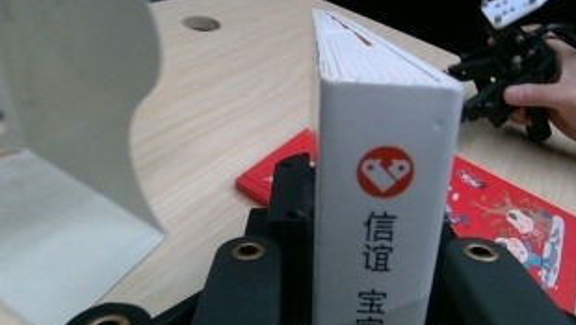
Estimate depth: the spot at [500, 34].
38.9 centimeters
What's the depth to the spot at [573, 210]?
36.0 centimeters
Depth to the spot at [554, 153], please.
43.0 centimeters
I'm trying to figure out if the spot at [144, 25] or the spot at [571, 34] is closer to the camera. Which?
the spot at [144, 25]
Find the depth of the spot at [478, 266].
6.9 centimeters
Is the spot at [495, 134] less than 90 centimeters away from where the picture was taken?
yes
